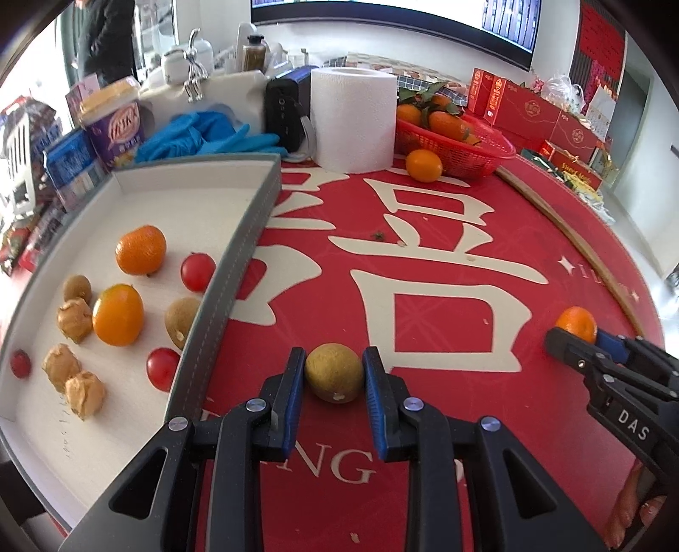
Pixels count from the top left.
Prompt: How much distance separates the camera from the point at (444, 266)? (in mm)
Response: Approx. 170 millimeters.

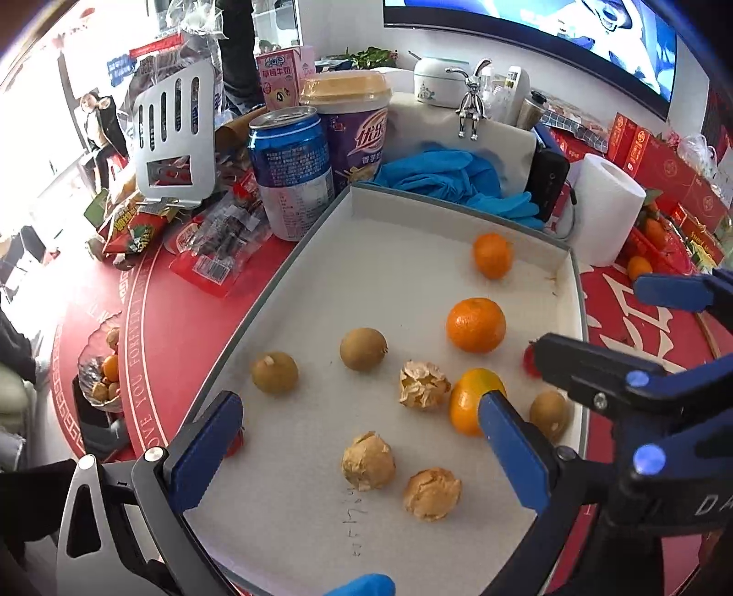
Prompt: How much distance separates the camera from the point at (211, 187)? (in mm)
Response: Approx. 194 millimeters.

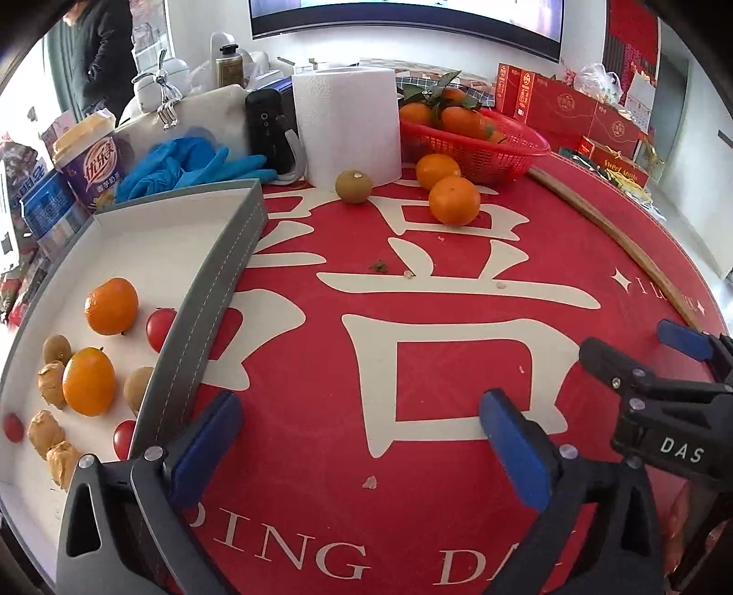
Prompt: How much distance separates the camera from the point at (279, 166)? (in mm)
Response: Approx. 225 millimeters.

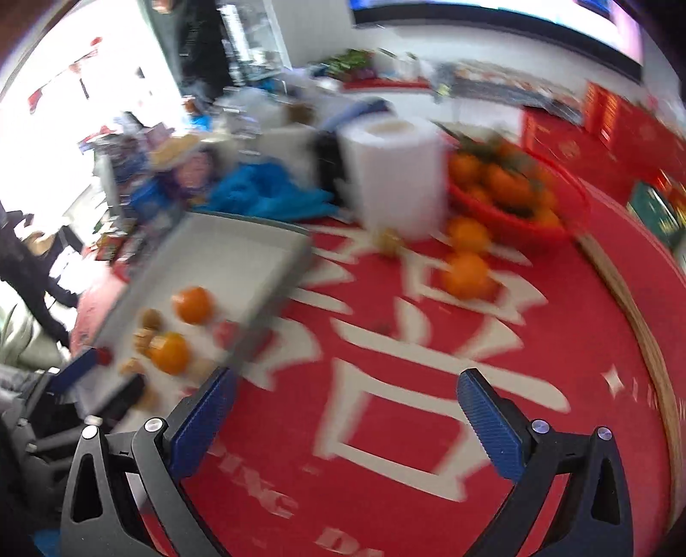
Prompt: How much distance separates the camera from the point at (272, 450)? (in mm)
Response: Approx. 150 millimeters.

